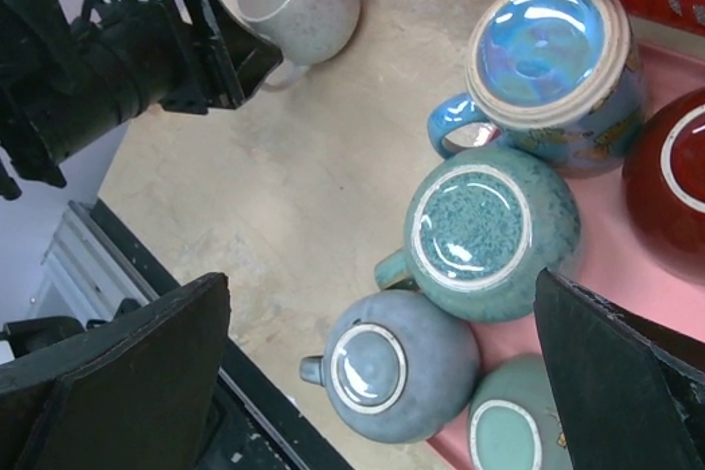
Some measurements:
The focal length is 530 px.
Is it false that the pink tray near column 620, row 271 sits left of the photo's centre?
=> Yes
Suppose the lens faces north horizontally: is the small green mug near column 518, row 454 more to the east or west of the image centre?
=> East
If the photo were read like a map with north at the top, which of the small green mug near column 518, row 454 or the small teal mug near column 491, row 218 would be further south?
=> The small green mug
